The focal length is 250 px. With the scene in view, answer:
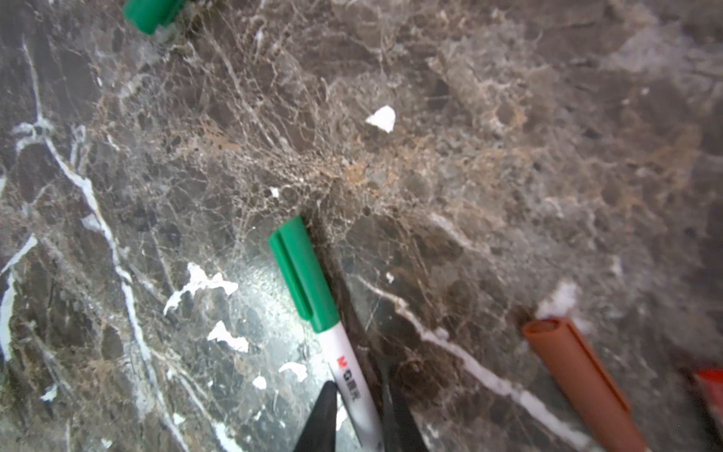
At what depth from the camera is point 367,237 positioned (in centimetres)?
9.8

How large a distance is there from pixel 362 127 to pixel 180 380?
0.139 m

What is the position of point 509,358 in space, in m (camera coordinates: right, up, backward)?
(0.052, -0.043, -0.088)

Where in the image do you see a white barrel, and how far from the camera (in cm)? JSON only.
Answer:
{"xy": [352, 375], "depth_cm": 9.6}

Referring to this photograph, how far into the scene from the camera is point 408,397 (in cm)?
9.7

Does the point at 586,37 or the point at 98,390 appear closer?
the point at 586,37

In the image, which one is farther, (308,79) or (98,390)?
(98,390)

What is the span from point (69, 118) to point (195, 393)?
0.483ft

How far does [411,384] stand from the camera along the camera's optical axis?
96 mm

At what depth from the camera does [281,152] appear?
0.105 meters

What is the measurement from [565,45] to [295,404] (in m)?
0.159

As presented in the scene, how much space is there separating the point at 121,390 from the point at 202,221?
99 millimetres

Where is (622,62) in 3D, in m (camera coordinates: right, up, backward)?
(0.081, 0.047, -0.078)

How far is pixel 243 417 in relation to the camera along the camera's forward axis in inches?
4.52

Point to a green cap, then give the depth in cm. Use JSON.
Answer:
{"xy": [303, 274], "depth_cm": 9.4}

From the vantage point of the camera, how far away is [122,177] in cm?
12.6

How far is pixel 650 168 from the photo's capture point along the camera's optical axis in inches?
3.04

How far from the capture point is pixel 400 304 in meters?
0.096

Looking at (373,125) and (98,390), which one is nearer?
(373,125)
